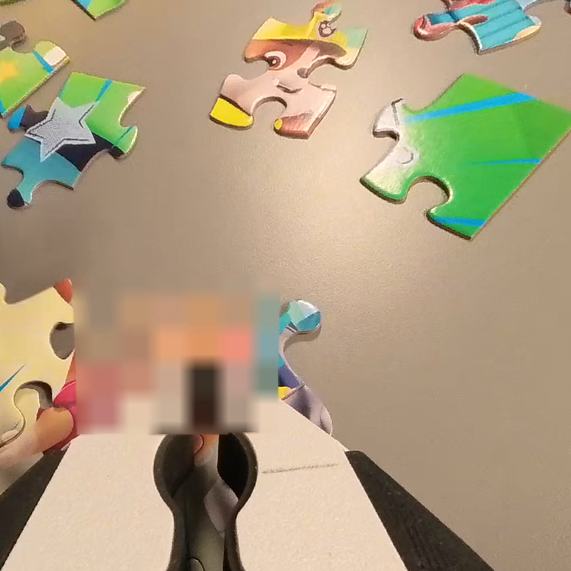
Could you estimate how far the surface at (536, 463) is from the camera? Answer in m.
0.136 metres
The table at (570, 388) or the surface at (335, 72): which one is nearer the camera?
the table at (570, 388)
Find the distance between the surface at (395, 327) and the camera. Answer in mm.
162 millimetres
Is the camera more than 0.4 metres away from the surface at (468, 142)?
no
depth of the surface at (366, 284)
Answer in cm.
17.2 centimetres
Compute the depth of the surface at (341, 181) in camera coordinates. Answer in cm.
19.7 centimetres
